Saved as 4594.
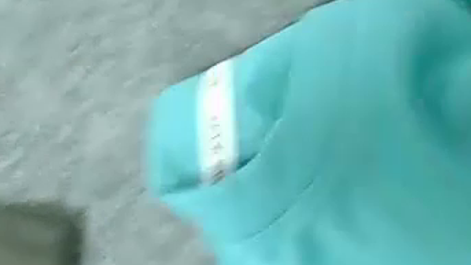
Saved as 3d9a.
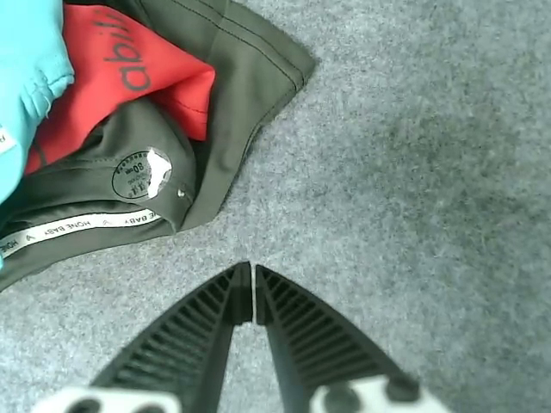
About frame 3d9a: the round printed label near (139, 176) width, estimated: 1 in.
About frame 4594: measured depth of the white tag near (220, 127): 8 in.
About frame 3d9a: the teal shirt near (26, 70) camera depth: 6 in.
